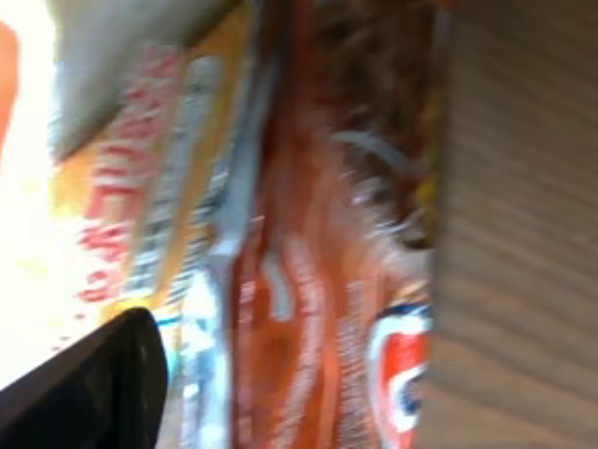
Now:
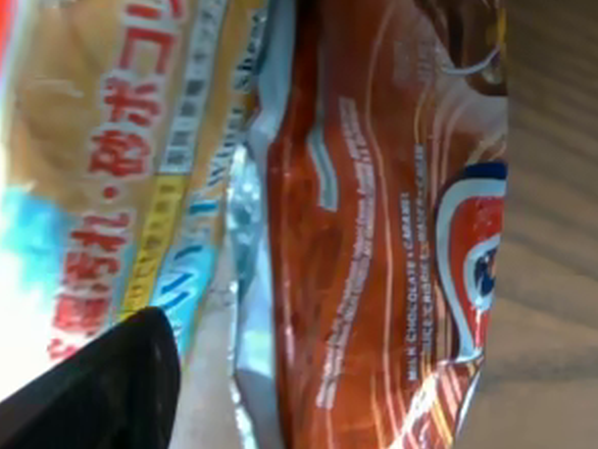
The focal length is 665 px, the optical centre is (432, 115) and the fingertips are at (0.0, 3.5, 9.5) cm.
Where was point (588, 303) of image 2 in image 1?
[535, 400]
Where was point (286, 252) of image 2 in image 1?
[246, 351]
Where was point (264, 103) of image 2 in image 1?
[223, 231]
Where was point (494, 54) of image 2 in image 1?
[418, 214]
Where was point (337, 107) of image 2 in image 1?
[287, 239]
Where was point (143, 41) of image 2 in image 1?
[112, 195]
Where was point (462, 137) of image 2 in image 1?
[388, 282]
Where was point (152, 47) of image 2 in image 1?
[119, 200]
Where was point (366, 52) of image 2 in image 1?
[306, 205]
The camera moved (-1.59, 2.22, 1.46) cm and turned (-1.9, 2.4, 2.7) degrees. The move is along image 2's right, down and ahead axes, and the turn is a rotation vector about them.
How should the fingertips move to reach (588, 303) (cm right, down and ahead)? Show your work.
Match in image 1: (535, 400)
Lens distortion: small
Corrected for the turn = (535, 400) rotated by (1.9, -2.4, -2.7) degrees = (518, 368)
Disparity in x = 518 - 588 = -70 px
Pixels from centre = 518 - 432 = 86 px
Depth = (focal length * move right - pixels from centre * move ahead) / disparity = (665 * (-1.59) - 86 * 1.46) / (-70) = (-1057.35 - 125.56) / (-70) = -1182.91 / (-70) = 16.9 cm
Right of the camera = (x - centre x) * depth / focal length = (588 - 432) * 16.9 / 665 = 4.0 cm
Down from the camera = (y - centre y) * depth / focal length = (303 - 115) * 16.9 / 665 = 4.8 cm
Offset = (right, down, depth) - fingertips = (4.0, 4.8, 16.9) - (0.0, 3.5, 9.5) = (4.0, 1.3, 7.4) cm
If I closed now, would that point be between the fingertips? no
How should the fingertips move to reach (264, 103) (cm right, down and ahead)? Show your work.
Match in image 1: (223, 231)
Lens distortion: small
Corrected for the turn = (223, 231) rotated by (1.9, -2.4, -2.7) degrees = (198, 220)
Disparity in y = 220 - 103 = 117 px
Pixels from centre = 220 - 115 = 105 px
Depth = (focal length * move down - pixels from centre * move ahead) / disparity = (665 * 2.22 - 105 * 1.46) / 117 = (1476.3 - 153.3) / 117 = 1323 / 117 = 11.3 cm
Right of the camera = (x - centre x) * depth / focal length = (264 - 432) * 11.3 / 665 = -2.9 cm
Down from the camera = (y - centre y) * depth / focal length = (103 - 115) * 11.3 / 665 = -0.2 cm
Offset = (right, down, depth) - fingertips = (-2.9, -0.2, 11.3) - (0.0, 3.5, 9.5) = (-2.9, -3.7, 1.8) cm
If I closed now, would that point be between the fingertips? no
